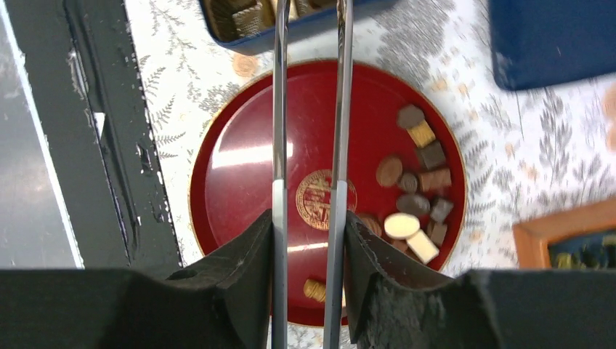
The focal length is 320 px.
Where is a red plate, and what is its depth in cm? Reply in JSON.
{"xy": [232, 172], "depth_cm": 35.8}
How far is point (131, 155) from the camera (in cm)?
35.6
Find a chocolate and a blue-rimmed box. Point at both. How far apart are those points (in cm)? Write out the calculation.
Chocolate: pixel (431, 154), depth ≈ 33.8 cm
Blue-rimmed box: pixel (313, 23), depth ≈ 28.4 cm
Gap in the image plane ≈ 17.1 cm
Depth gap = 33.8 − 28.4 = 5.4 cm
Distance = √(gap in the image plane² + depth gap²) = √(17.1² + 5.4²) = 17.9 cm
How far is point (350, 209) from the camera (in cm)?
36.5
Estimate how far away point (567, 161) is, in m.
0.359
